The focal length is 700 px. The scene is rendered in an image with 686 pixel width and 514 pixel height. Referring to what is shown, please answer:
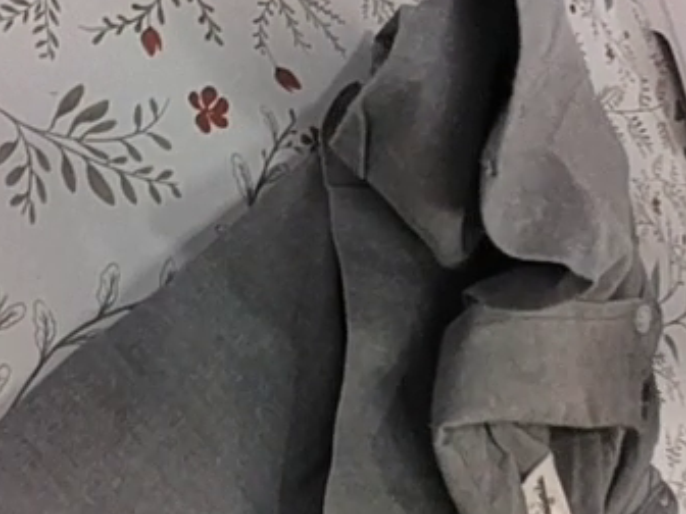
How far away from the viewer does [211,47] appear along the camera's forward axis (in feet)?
0.78

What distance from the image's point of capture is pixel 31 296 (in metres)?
0.18

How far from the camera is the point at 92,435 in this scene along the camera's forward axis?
17.7cm

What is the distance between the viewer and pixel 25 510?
6.40 inches

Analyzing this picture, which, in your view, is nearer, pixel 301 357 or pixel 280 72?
pixel 301 357

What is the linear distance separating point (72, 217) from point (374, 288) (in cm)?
9.4

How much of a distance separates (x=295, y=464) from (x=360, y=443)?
0.87 inches

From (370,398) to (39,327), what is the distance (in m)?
0.10

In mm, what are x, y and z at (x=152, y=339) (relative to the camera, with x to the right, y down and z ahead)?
(-55, 24, 194)

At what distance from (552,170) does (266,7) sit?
12.9 cm

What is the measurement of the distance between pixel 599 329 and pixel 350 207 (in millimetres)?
102

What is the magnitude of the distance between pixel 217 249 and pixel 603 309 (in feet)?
0.46

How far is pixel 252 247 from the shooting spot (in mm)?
221

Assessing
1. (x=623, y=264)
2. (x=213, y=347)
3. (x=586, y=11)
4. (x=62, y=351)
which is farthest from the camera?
(x=586, y=11)

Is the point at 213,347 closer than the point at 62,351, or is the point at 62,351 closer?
the point at 62,351

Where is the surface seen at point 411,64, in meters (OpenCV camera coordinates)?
(0.020, -0.055, 0.192)

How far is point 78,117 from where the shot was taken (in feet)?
0.66

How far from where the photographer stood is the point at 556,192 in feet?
0.69

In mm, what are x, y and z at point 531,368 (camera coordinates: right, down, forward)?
(61, 36, 218)

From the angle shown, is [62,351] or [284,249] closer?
[62,351]

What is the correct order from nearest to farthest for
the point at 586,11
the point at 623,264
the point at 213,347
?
the point at 213,347, the point at 623,264, the point at 586,11

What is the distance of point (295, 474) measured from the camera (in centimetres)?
20.6

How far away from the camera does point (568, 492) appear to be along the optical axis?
245 millimetres
